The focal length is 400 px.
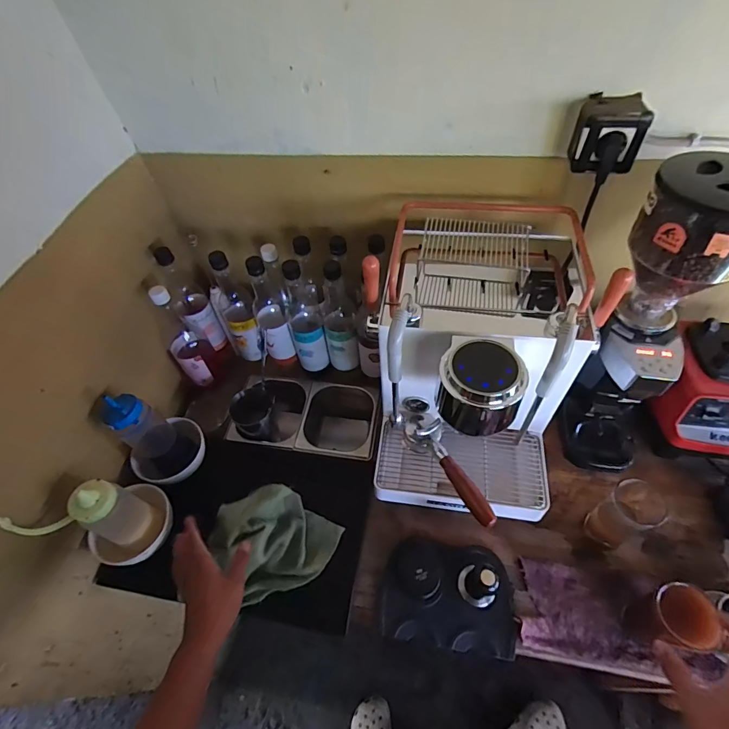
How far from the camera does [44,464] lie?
57.5cm

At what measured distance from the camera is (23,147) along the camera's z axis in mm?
424

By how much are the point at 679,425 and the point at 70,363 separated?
99.0 cm

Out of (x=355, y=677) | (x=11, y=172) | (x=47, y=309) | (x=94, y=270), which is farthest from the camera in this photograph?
(x=355, y=677)

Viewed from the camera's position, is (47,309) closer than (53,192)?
No

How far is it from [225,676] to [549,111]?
1531 mm

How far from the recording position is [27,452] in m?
0.552

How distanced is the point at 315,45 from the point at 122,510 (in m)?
0.711

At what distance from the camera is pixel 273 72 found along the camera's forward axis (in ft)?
1.863

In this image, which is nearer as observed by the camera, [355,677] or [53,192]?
[53,192]

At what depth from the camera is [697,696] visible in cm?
37.1

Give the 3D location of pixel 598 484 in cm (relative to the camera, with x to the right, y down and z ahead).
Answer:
(42.6, 21.9, 73.1)

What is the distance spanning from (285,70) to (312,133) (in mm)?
87

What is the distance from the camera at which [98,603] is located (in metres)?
0.684

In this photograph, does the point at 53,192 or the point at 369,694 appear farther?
the point at 369,694

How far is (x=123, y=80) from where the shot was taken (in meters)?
0.657

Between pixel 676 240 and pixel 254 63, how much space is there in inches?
23.71

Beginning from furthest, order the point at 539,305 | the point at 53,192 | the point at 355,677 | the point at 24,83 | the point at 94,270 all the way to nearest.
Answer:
the point at 355,677 → the point at 539,305 → the point at 94,270 → the point at 53,192 → the point at 24,83

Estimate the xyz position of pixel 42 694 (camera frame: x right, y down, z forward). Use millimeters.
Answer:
(-476, 488, 592)

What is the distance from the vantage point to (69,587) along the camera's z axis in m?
0.615

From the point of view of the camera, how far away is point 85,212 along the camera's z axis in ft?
2.027

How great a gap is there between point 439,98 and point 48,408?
72.2 centimetres

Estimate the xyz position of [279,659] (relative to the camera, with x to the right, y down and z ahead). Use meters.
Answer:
(-0.247, 0.858, 1.167)
